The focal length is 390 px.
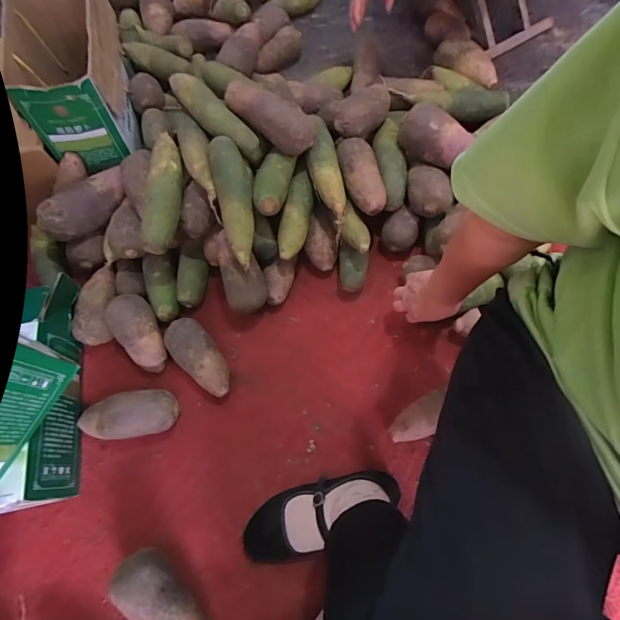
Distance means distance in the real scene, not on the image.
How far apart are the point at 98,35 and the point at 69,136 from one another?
0.612 ft

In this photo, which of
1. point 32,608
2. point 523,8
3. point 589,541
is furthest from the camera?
point 523,8

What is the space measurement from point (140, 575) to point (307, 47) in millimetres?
1129

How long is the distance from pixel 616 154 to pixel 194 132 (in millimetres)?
637

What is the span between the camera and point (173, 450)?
66.4 centimetres

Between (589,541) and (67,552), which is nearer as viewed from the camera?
(589,541)

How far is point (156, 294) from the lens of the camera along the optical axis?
72.1 cm

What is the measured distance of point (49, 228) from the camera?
27.18 inches

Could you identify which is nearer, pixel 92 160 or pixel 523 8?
pixel 92 160

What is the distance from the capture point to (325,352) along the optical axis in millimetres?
699

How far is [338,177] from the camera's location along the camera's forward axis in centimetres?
66.8

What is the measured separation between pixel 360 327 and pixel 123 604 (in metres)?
0.541

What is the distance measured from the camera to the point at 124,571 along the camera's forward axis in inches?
21.08

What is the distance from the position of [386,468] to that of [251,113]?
0.630m

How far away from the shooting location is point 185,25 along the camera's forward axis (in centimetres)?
95.9

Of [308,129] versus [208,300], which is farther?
[208,300]

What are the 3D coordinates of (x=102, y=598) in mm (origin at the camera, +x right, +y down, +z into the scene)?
(-317, 441, 589)

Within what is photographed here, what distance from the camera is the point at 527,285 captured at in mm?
360

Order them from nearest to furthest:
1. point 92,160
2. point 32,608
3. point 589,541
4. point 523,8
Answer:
1. point 589,541
2. point 32,608
3. point 92,160
4. point 523,8

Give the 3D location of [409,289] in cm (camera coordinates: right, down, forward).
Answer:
(15.5, -3.2, 60.2)

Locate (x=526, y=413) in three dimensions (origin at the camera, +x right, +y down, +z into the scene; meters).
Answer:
(0.180, 0.086, 0.319)

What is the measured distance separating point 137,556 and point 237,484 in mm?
165

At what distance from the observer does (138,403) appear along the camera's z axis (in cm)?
62.3
